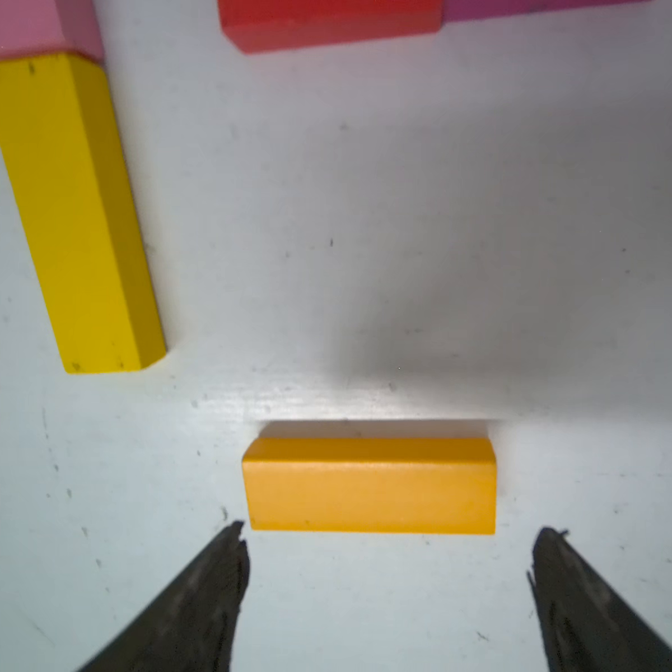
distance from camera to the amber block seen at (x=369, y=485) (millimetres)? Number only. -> 130
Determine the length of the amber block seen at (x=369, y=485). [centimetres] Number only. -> 8.7
